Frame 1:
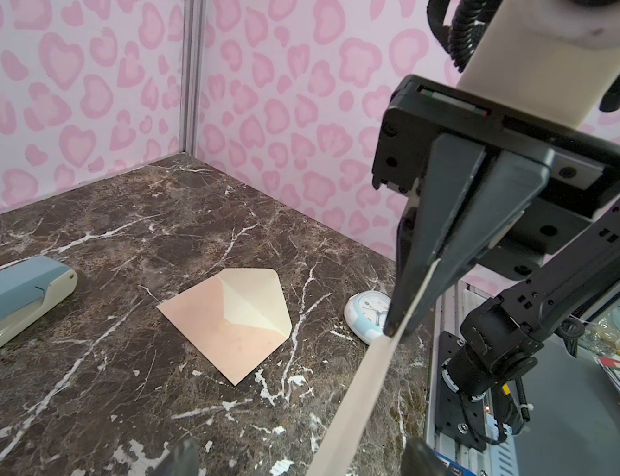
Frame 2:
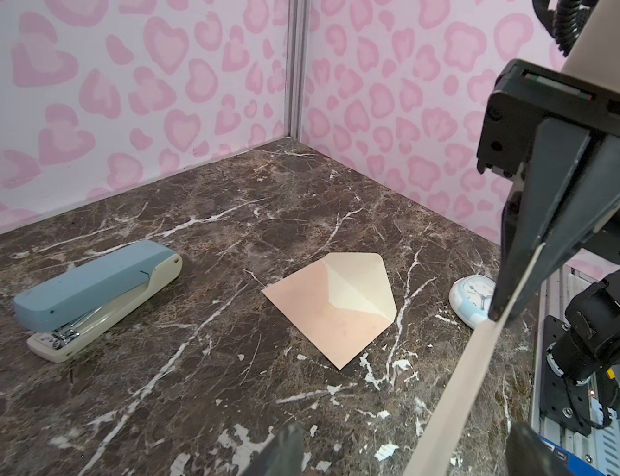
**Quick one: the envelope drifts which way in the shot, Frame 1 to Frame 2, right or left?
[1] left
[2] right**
2

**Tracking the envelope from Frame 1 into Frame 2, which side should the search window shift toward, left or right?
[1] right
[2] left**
1

